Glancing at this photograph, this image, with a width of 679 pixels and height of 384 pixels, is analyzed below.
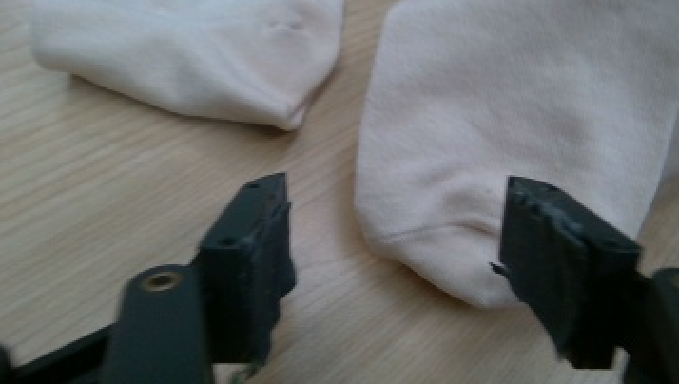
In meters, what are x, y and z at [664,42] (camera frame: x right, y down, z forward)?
(0.098, -0.045, 0.120)

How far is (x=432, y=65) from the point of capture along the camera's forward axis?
12.3 cm

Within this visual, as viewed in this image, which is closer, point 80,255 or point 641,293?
point 641,293

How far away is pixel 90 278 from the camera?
10.8 centimetres

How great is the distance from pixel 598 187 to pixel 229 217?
9.5 cm

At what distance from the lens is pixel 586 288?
65 mm

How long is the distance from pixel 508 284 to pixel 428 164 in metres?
0.04

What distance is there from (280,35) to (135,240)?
0.272 feet

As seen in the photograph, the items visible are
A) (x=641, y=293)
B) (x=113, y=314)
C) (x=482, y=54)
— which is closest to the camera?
(x=641, y=293)

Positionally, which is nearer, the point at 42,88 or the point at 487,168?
the point at 487,168

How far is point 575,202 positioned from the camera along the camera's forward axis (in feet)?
0.26

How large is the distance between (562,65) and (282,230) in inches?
3.97

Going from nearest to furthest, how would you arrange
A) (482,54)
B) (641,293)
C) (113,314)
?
(641,293)
(113,314)
(482,54)

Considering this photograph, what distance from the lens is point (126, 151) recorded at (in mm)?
130

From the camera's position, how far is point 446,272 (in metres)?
0.11

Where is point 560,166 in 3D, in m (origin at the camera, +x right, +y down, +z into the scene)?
(0.061, -0.007, 0.112)

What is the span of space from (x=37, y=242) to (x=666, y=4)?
0.19 m

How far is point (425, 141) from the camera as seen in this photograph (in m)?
0.12

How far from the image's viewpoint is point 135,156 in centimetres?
12.9

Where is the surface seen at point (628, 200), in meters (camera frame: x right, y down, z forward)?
(0.078, 0.002, 0.107)

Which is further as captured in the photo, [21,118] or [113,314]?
[21,118]

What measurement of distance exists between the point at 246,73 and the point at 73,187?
0.203 feet

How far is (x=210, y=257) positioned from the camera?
0.07m
